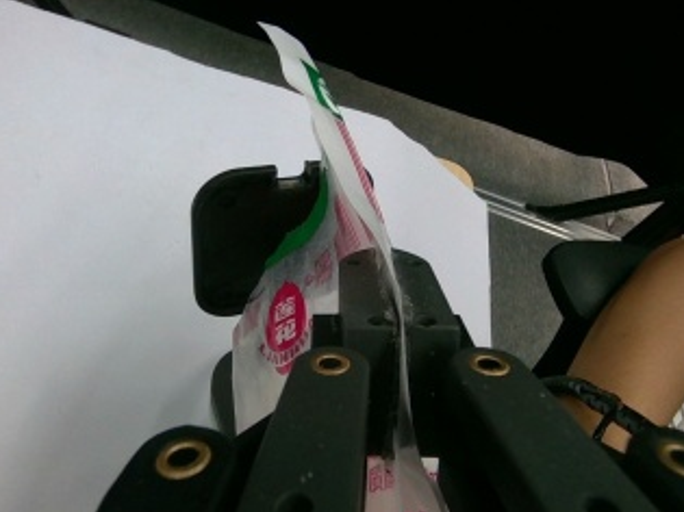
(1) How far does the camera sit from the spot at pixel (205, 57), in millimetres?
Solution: 1379
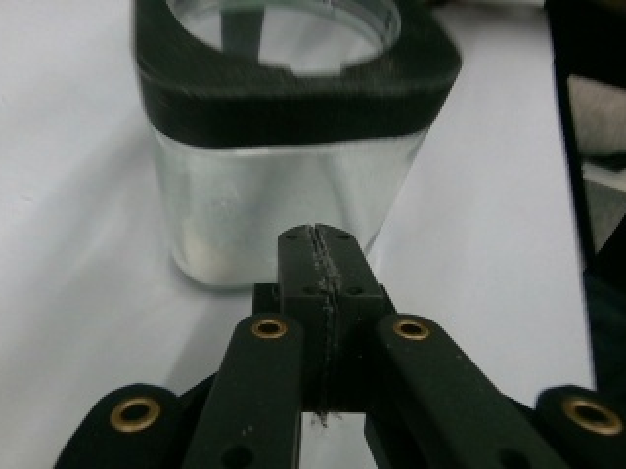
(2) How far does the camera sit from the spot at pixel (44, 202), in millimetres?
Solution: 157
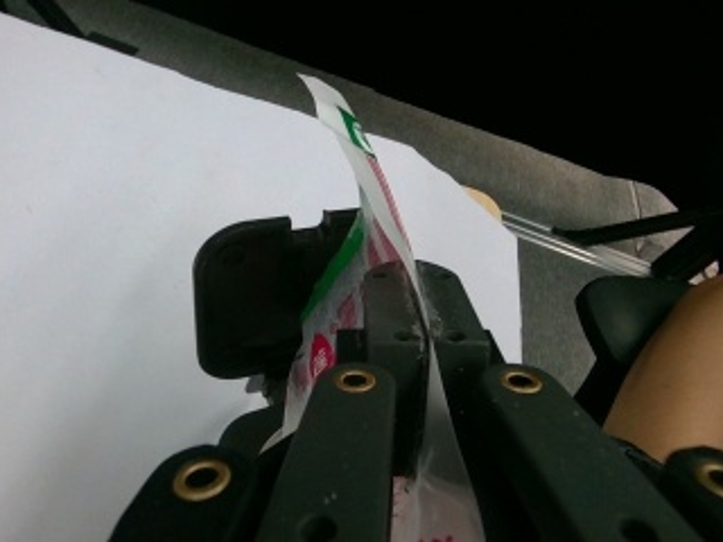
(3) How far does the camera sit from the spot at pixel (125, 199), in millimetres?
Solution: 337
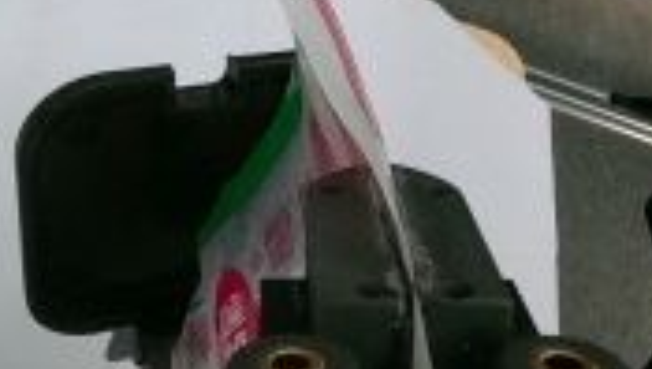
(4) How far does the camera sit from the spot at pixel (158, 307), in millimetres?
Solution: 202
